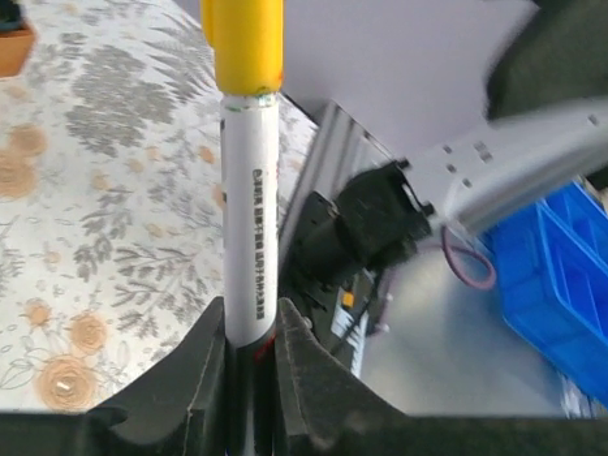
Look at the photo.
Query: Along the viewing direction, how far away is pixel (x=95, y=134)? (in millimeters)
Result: Somewhere near 500 millimeters.
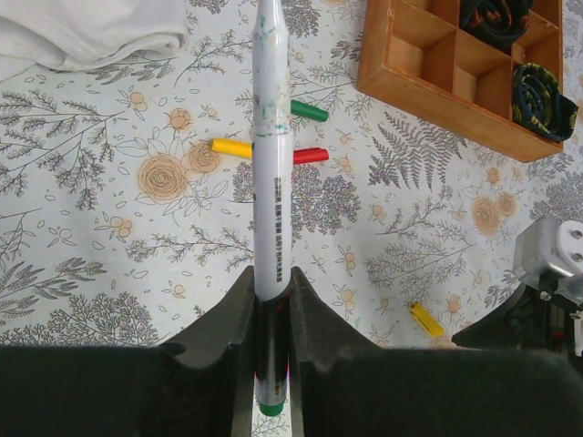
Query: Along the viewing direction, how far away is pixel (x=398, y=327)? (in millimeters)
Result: Somewhere near 391 millimeters.
